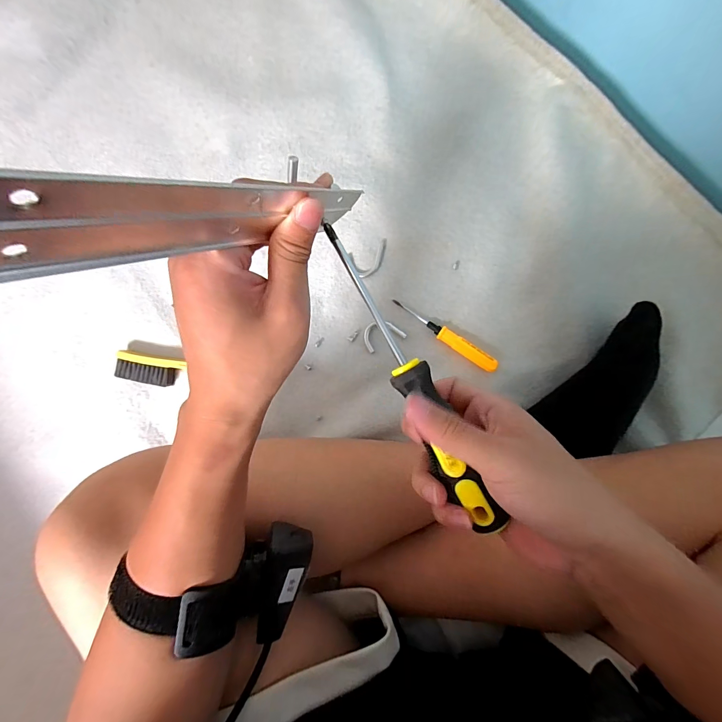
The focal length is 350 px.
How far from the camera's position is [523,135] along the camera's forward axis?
0.36 meters

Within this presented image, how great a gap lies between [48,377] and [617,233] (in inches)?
25.39

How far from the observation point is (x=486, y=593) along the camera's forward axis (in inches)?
10.94

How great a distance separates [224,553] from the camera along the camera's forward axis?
0.20 meters

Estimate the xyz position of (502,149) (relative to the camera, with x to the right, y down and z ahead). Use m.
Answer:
(0.149, -0.224, 0.366)

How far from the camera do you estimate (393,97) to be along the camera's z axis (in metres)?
0.38

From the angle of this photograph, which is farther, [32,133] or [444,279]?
[32,133]

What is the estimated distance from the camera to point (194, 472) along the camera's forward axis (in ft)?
0.60

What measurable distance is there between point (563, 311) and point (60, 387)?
0.57 m

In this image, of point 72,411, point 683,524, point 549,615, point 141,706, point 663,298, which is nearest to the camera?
point 141,706

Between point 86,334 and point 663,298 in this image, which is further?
point 86,334

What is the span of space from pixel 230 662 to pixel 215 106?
1.742 feet

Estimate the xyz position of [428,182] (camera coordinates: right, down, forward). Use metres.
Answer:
(0.073, -0.193, 0.374)

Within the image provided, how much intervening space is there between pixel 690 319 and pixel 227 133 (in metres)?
0.53

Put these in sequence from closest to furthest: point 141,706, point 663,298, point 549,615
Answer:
1. point 141,706
2. point 549,615
3. point 663,298

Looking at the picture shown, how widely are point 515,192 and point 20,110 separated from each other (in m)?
0.60

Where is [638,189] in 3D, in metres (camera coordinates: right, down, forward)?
(0.269, -0.167, 0.335)

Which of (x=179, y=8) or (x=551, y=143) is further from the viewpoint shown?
(x=179, y=8)

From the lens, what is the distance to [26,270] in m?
0.09

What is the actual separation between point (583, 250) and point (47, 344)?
24.06 inches

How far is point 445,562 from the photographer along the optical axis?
0.979ft

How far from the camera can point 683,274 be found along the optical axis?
33.1 cm

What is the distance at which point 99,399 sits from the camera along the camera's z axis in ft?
1.33
